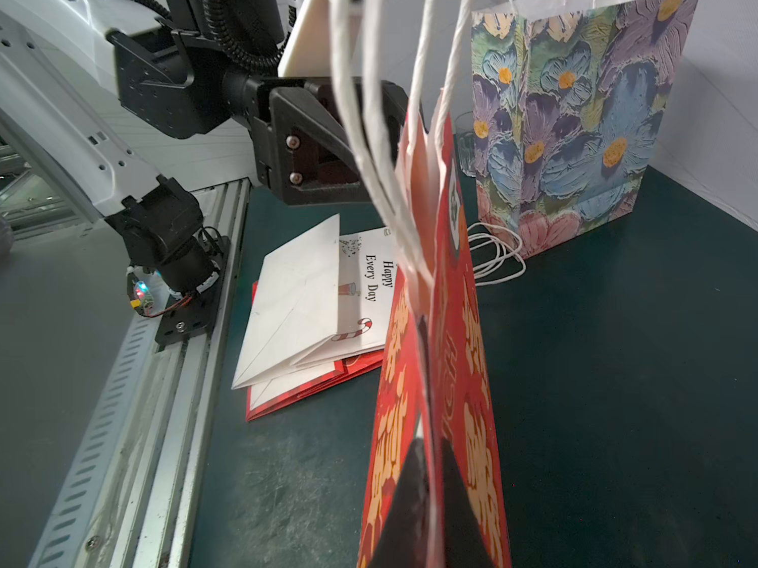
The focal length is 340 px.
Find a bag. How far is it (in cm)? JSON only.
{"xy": [573, 64], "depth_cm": 34.0}
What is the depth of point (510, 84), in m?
0.359
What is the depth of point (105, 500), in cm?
31.5
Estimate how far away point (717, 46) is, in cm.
49.0
